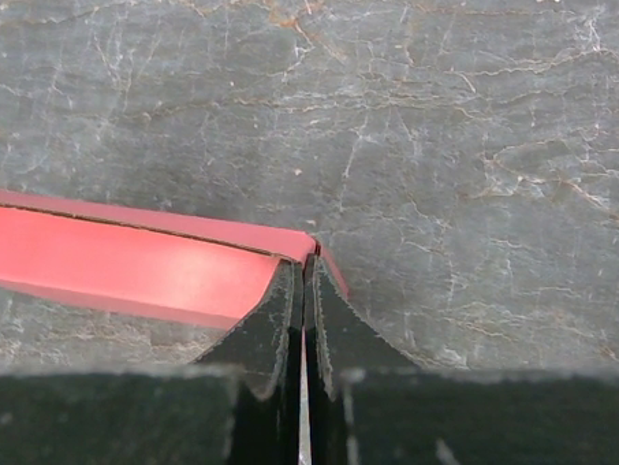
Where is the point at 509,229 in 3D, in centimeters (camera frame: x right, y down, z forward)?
(8.6, -0.2, 23.0)

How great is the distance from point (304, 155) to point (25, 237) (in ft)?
0.422

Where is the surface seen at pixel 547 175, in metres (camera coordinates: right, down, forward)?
(0.105, -0.025, 0.234)

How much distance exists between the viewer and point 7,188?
0.275 m

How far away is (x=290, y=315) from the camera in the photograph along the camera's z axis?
106 mm

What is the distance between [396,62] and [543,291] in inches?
5.06

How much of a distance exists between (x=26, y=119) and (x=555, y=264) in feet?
0.900

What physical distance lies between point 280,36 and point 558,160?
0.151 m

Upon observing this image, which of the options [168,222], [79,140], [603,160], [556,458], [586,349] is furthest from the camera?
[79,140]

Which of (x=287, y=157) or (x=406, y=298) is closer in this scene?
(x=406, y=298)

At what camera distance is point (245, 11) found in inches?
11.26

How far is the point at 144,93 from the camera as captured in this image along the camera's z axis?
0.279 metres

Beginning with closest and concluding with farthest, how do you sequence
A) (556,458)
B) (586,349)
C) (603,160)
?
(556,458) → (586,349) → (603,160)

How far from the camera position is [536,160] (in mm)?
237

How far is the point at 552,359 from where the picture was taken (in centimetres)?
21.2

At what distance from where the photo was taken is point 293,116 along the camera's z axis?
262 millimetres

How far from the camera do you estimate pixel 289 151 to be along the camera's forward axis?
256 mm

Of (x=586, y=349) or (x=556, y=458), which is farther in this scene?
(x=586, y=349)

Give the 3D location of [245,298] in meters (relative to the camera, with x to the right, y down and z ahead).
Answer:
(-0.018, 0.019, 0.152)

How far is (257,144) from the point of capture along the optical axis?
0.260m

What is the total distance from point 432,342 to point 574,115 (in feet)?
0.403

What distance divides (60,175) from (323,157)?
13.6cm

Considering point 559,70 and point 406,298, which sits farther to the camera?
point 559,70
